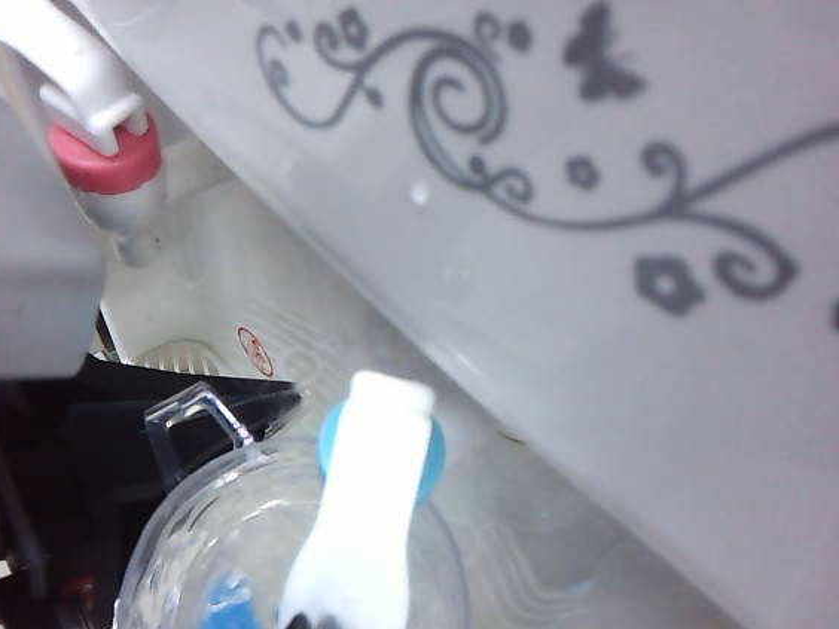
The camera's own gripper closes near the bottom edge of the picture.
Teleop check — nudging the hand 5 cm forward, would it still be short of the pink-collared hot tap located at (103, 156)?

Yes.

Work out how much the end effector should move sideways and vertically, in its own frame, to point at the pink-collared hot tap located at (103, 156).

Left 5.6 cm, then up 3.8 cm.

